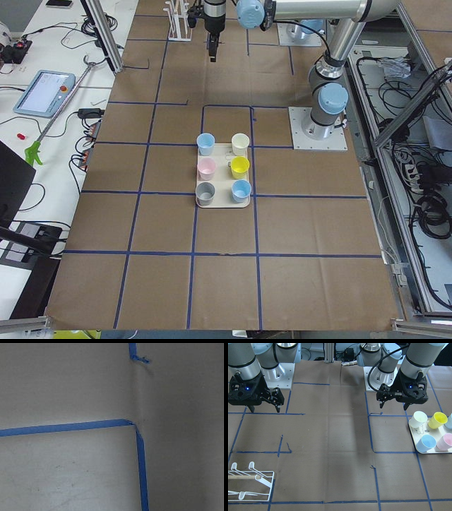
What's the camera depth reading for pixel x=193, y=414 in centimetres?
44.1

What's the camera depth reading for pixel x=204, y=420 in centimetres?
44.1

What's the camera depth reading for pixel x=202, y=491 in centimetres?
44.6

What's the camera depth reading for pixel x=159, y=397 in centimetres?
44.2

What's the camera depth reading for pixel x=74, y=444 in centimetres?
45.2

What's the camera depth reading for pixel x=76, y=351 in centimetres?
44.5

